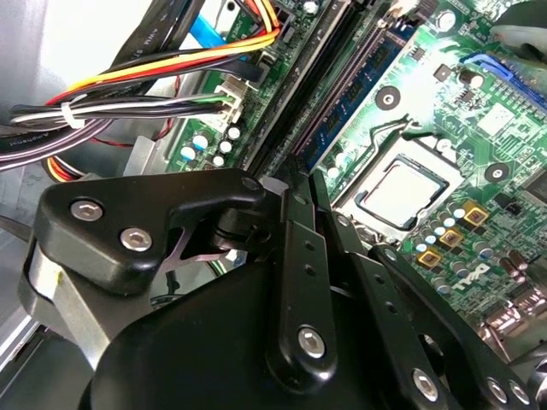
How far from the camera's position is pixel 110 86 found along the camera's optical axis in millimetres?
118

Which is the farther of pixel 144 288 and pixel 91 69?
pixel 91 69

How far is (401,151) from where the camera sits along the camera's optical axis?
173 millimetres

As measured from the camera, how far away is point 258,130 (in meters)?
0.166

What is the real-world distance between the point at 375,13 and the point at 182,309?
13.7cm

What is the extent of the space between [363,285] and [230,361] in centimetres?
4.4

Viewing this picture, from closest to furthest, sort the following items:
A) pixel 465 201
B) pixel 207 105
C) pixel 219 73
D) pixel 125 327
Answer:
pixel 125 327 < pixel 207 105 < pixel 219 73 < pixel 465 201

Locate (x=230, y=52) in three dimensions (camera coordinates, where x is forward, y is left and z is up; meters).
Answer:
(0.119, 0.015, 0.053)

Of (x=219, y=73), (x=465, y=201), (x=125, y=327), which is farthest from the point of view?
(x=465, y=201)

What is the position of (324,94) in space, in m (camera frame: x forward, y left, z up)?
(0.161, -0.025, 0.051)

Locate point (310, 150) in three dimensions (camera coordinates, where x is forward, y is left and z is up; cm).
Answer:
(17.6, -2.0, 2.7)

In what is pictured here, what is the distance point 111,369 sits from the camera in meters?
0.054

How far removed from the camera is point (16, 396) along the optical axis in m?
0.182

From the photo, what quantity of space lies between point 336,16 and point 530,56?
0.234ft

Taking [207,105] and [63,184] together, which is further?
[207,105]

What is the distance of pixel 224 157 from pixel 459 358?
5.16 inches

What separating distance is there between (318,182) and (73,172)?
12.6 centimetres

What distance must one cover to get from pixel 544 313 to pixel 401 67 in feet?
0.611

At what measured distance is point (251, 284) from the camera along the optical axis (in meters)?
0.083

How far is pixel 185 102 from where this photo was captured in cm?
13.2

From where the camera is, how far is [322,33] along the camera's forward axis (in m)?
0.133

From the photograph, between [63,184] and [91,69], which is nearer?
[63,184]

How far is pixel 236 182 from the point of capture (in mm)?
116
